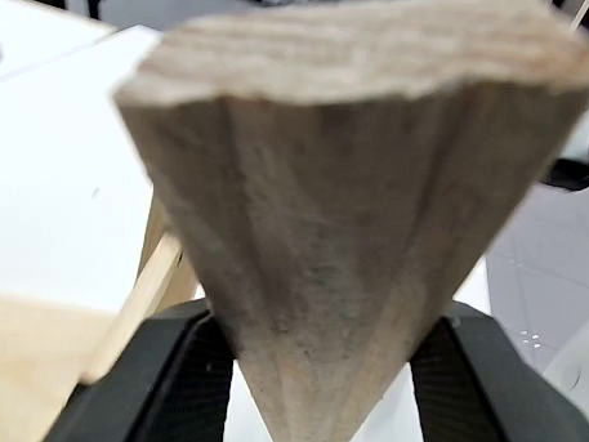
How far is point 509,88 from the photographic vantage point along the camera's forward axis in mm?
41

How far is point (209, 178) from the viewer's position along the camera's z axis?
1.98 inches

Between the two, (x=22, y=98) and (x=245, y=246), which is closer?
(x=245, y=246)

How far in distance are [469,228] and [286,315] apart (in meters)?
0.032

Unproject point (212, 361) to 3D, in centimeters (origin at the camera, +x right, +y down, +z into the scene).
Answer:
(-1.6, 2.7, 7.3)

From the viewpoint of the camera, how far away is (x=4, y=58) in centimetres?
63.3

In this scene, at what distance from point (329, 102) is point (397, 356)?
5.5 cm

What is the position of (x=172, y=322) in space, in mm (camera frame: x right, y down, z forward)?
(-22, 18, 70)

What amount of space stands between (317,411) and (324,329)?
1.74 inches

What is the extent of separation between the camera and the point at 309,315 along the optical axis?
6.4 centimetres

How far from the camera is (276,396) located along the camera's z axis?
9.4cm

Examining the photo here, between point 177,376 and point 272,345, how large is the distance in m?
0.020

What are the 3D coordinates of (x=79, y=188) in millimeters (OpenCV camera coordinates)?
(-231, -32, 444)

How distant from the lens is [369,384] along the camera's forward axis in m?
0.086

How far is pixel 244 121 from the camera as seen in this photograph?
4.5 cm

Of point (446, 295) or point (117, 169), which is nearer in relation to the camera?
point (446, 295)

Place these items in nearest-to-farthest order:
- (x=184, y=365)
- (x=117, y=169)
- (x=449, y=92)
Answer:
1. (x=449, y=92)
2. (x=184, y=365)
3. (x=117, y=169)

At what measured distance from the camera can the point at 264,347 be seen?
2.96 inches

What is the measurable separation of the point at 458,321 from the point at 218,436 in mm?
54

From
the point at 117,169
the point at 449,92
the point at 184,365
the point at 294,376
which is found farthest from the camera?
the point at 117,169

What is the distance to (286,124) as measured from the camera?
44 millimetres

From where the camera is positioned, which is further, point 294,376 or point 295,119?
point 294,376

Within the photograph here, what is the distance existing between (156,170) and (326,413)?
0.259 feet
